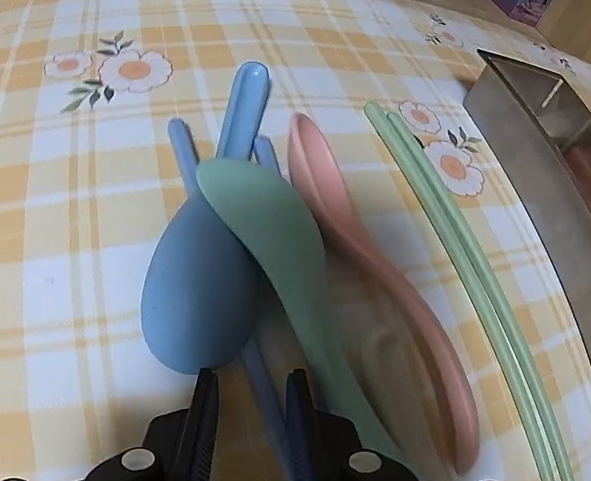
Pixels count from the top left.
**Question:** In this image, which is closer: the spot at pixel (134, 167) or the blue chopsticks at (262, 386)?
**Answer:** Closer: the blue chopsticks at (262, 386)

**Question:** From the camera, how far is the spot at pixel (341, 50)?
**Answer:** The depth is 25.1 centimeters.

**Question:** What's the camera depth reading for the spot at pixel (546, 245)?
**Answer:** It's 20.3 centimeters away.

**Question:** Farther one, the spot at pixel (330, 130) or the spot at pixel (111, 340)?
**Answer:** The spot at pixel (330, 130) is further away.

**Question:** How much distance separates the camera from the spot at pixel (67, 71)?
**Answer:** Maybe 18.6 centimeters.

**Question:** What's the distance between the blue chopsticks at (262, 386) and the spot at pixel (134, 167)?
**Answer:** Roughly 10.0 centimeters.

**Question:** Along the viewing direction, how far away is the spot at pixel (526, 329)?
**Answer:** About 17.2 centimeters.

